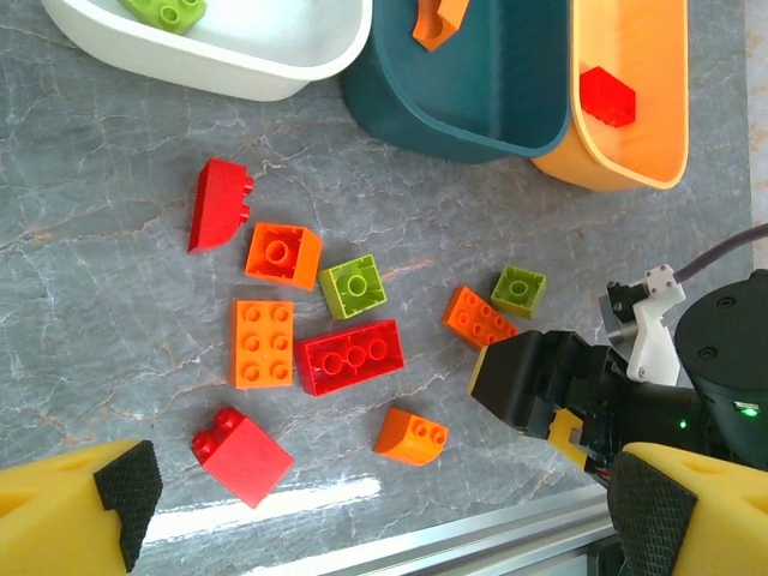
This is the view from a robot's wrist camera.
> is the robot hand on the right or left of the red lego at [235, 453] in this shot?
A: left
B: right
B
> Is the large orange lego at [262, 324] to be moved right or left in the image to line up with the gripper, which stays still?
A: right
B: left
A
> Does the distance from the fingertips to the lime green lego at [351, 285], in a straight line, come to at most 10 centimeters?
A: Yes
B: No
B
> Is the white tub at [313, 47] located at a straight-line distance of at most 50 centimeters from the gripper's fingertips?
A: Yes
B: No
A
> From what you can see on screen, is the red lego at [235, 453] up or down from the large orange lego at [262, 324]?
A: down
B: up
A
